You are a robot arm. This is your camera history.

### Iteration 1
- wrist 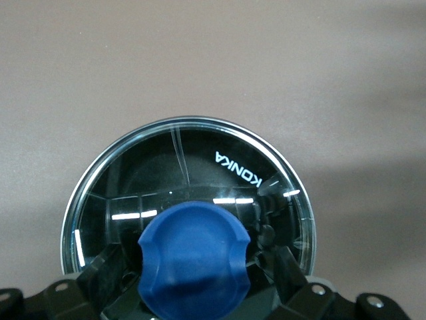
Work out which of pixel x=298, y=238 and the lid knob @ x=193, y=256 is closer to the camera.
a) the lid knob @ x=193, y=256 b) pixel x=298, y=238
a)
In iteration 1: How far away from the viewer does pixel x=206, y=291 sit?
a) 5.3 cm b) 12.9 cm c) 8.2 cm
b)

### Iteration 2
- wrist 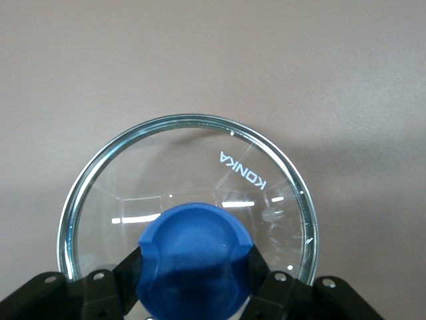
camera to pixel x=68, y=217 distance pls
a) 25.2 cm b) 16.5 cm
b)
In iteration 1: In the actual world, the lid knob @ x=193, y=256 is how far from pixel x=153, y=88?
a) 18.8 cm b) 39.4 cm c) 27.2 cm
a)
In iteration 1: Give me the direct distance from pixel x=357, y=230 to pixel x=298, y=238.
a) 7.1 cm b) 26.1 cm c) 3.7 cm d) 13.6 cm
d)
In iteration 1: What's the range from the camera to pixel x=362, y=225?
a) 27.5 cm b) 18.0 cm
a)
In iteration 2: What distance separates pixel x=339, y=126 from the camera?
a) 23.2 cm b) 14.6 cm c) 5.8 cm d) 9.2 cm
a)
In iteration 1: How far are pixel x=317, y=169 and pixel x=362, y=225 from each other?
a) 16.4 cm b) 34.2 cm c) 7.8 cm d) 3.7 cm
c)
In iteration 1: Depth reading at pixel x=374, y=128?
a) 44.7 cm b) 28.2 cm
b)
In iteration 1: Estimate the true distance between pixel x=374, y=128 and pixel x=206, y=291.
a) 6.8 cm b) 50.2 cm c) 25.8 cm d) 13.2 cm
c)
